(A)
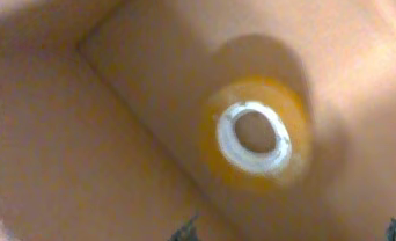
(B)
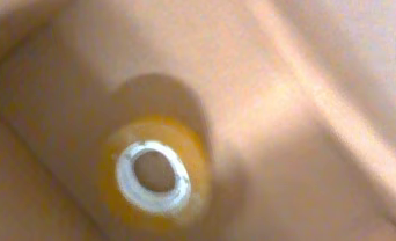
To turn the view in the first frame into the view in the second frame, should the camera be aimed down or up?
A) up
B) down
A)
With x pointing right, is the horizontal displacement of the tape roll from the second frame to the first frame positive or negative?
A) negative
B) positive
B)
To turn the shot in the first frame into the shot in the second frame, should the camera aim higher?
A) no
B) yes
B)
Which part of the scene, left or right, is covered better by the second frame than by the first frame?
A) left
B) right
B)
